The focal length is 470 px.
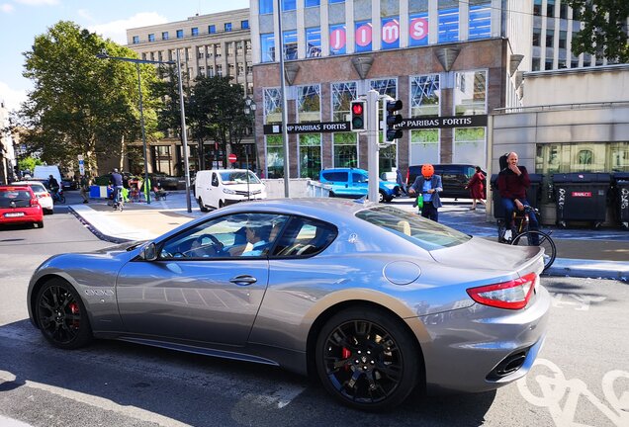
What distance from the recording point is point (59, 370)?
3.94m

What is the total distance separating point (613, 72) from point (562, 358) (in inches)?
717

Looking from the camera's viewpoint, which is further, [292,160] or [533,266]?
[292,160]

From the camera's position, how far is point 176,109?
171ft

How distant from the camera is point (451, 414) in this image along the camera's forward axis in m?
3.12

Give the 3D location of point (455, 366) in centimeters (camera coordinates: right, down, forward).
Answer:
(87, 95, 290)

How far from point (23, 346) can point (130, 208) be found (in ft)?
66.7

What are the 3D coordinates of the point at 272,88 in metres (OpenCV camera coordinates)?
(-3.29, -9.78, 36.66)

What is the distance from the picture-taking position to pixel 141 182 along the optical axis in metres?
35.6

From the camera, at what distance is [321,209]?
3.66 m

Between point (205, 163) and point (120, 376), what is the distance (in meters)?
70.5

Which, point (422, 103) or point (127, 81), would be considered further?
point (127, 81)

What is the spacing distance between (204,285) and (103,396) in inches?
42.7

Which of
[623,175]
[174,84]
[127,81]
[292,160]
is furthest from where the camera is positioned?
[174,84]

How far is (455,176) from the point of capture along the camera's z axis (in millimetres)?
22656

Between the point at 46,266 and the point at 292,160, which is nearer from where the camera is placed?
the point at 46,266

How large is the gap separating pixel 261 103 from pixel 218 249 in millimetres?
34616

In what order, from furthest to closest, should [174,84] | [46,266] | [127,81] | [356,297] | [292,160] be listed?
[174,84] → [127,81] → [292,160] → [46,266] → [356,297]

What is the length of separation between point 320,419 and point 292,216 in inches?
57.2

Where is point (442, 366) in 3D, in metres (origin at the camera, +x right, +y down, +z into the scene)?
(0.80, 0.96, 2.93)

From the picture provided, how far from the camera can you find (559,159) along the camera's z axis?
12578mm

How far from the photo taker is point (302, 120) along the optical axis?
35.8 metres

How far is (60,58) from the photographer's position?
4381 centimetres
